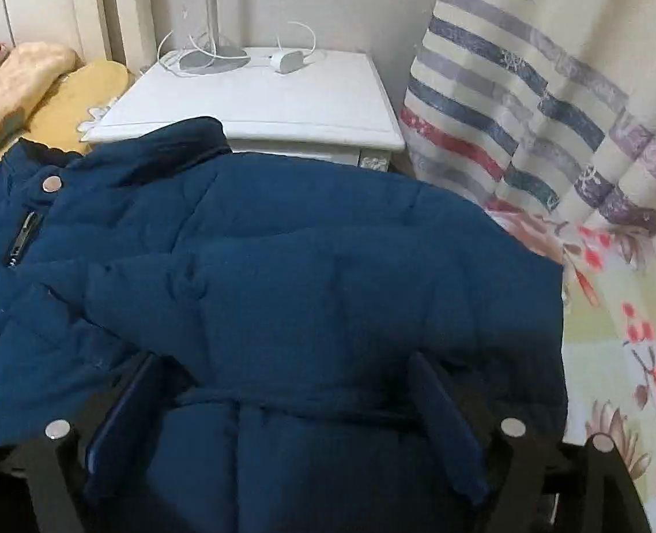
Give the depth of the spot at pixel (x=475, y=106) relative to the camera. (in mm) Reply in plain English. The distance from the camera to the spot at pixel (x=475, y=106) is 517 millimeters.
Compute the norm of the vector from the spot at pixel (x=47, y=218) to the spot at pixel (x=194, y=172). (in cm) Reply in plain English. As the crow flies, the spot at pixel (x=47, y=218) to the spot at pixel (x=194, y=172) is 8.4 centimeters.
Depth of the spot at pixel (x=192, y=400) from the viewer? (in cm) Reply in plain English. The distance between the lens and the spot at pixel (x=192, y=400) is 9.5 centimeters.
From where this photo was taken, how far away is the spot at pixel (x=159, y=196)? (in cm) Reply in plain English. The spot at pixel (x=159, y=196) is at a depth of 16.0 centimeters.
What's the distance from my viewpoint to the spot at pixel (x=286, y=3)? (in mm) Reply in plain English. The camera sees the spot at pixel (x=286, y=3) at a depth of 663 millimeters.
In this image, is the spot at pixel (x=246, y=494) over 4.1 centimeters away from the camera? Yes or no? Yes
